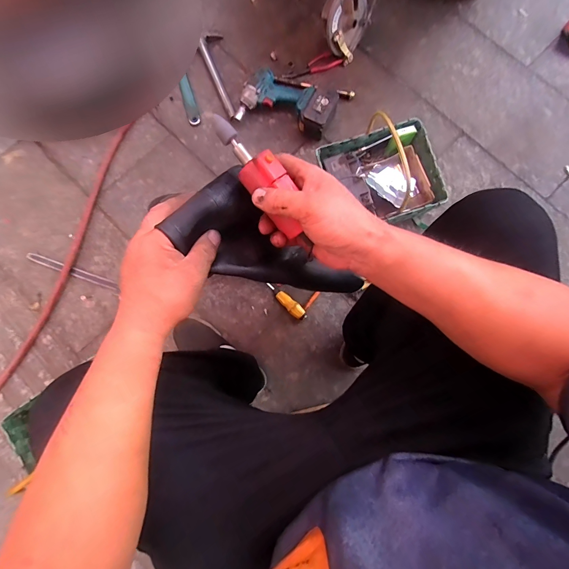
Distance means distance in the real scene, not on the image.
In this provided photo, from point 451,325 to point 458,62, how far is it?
105.4 centimetres

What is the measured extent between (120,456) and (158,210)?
23.9 cm

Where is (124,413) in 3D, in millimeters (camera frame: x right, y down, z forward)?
(-139, 112, 270)

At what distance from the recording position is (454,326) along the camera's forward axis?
324 mm

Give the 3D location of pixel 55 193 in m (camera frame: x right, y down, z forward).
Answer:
(-0.661, -0.263, 0.886)

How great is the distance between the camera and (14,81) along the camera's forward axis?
2.991ft

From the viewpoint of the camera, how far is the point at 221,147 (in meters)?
0.920

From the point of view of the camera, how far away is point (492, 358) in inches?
12.84

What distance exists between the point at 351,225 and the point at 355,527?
0.895 ft

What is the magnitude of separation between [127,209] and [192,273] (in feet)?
2.332

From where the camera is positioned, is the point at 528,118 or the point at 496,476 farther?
the point at 528,118

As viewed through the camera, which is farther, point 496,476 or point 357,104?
point 357,104

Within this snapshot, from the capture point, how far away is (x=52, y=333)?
0.820 m

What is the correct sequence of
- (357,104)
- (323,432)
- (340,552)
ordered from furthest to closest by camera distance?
(357,104) → (323,432) → (340,552)

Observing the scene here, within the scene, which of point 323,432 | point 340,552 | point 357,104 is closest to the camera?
point 340,552

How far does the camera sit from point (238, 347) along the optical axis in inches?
32.62

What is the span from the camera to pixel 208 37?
0.973 meters

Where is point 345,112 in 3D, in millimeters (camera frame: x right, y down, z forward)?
(179, -512, 949)

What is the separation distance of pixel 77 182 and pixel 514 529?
111.3 cm

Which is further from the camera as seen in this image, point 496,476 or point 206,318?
point 206,318

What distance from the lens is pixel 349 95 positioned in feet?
3.048

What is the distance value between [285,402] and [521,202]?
64.4cm

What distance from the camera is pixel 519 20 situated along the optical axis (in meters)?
1.045
